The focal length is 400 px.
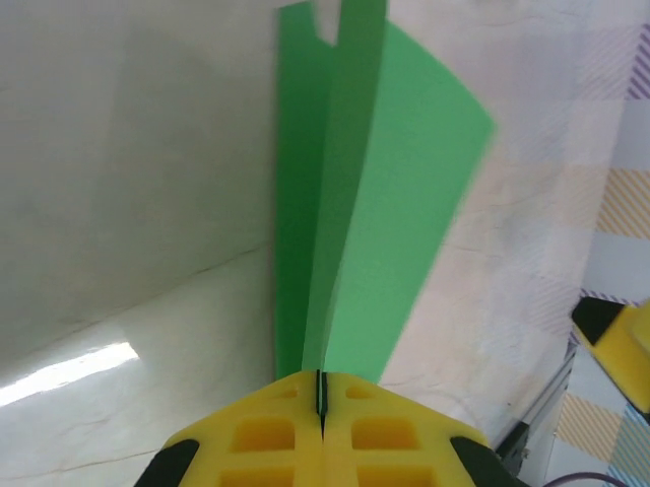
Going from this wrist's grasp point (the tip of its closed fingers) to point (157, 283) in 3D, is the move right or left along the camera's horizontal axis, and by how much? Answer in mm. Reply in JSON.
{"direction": "left", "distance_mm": 46}

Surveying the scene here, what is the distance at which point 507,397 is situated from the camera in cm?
39.1

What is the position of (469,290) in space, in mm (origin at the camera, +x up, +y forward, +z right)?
(-31, 265, 100)

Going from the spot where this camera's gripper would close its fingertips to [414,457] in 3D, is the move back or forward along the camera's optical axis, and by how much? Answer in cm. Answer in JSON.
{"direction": "back", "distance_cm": 3.4}

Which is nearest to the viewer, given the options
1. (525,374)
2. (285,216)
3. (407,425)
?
(407,425)

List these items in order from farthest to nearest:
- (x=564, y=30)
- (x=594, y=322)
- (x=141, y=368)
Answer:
(x=564, y=30), (x=594, y=322), (x=141, y=368)

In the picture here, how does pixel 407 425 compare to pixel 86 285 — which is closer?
pixel 407 425

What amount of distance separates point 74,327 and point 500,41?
24.0cm

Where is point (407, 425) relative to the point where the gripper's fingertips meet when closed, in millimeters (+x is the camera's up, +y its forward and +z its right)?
(4, -24, 15)

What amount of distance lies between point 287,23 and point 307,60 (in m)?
0.012

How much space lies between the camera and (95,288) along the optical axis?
0.099 m

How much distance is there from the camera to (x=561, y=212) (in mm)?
379

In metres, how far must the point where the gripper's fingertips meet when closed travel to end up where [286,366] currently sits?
0.058

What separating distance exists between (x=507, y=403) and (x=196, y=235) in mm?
395

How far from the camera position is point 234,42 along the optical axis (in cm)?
11.0

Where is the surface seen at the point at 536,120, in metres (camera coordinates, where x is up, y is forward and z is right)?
(0.089, 0.280, 0.154)

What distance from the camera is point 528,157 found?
286mm

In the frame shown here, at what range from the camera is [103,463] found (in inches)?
4.35

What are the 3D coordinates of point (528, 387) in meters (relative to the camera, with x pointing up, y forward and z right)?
(-0.162, 0.449, 0.238)

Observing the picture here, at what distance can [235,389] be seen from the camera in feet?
0.456

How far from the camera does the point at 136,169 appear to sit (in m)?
0.099

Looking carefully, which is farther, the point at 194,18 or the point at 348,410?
the point at 194,18

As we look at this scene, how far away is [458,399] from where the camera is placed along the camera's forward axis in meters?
0.297

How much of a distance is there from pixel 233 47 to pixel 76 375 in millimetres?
96

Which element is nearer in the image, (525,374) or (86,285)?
(86,285)

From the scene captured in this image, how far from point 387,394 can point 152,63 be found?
93mm

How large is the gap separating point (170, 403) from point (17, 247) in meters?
0.063
